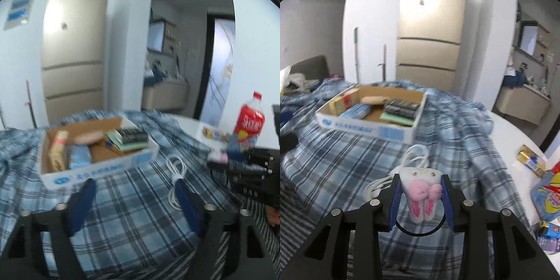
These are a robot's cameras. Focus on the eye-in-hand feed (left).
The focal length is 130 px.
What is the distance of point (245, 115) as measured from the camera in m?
0.286

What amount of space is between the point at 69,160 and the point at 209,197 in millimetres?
283

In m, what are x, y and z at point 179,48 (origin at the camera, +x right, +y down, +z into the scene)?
(0.692, -1.569, 1.803)

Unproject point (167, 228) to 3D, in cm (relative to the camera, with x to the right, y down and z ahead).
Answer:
(4.2, 13.0, 16.0)

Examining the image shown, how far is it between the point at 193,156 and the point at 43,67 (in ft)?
3.682

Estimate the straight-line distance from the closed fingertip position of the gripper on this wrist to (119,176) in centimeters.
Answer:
12.5

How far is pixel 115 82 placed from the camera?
1.393 metres

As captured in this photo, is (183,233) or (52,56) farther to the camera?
(52,56)

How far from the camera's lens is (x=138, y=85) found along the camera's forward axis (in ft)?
4.470

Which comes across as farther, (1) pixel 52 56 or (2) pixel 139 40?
(2) pixel 139 40

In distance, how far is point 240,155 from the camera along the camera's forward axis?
6.83 inches

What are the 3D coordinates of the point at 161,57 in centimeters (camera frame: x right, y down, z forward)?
(35.1, -127.6, 175.6)

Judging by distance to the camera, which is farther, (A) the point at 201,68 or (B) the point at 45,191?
(A) the point at 201,68

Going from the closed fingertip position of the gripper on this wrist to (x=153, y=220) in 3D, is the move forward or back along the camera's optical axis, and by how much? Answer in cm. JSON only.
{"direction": "forward", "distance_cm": 4.3}

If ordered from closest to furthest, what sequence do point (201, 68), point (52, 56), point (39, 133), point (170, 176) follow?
point (170, 176) < point (39, 133) < point (52, 56) < point (201, 68)

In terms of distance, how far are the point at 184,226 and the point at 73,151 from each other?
0.253 m

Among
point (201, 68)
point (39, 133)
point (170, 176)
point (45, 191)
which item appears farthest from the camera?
point (201, 68)

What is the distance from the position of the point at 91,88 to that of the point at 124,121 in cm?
83.1

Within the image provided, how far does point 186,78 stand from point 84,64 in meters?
1.558

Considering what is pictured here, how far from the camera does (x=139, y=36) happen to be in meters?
1.053

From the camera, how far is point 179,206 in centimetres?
19.6

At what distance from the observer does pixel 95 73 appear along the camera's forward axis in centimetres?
97.5

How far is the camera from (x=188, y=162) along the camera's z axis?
0.988ft

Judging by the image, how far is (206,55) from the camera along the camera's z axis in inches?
59.34

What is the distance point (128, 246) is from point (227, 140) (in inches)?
18.63

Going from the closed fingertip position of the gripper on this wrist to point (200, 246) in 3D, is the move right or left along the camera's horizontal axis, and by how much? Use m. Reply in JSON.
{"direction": "right", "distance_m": 0.034}

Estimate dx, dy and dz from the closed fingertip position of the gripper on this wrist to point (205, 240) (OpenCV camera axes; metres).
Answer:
(0.037, 0.008, -0.084)
